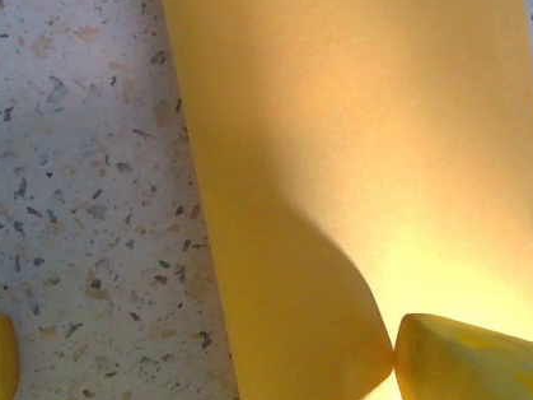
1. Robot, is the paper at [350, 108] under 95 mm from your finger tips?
Yep.
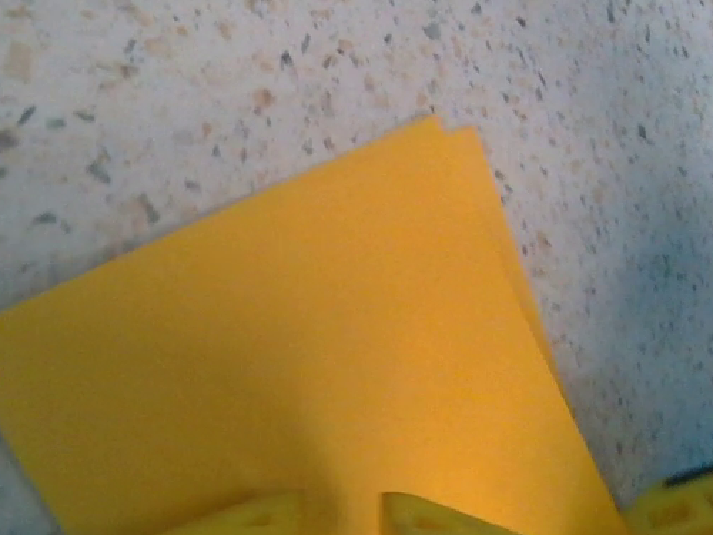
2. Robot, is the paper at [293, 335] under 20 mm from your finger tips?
Nope.
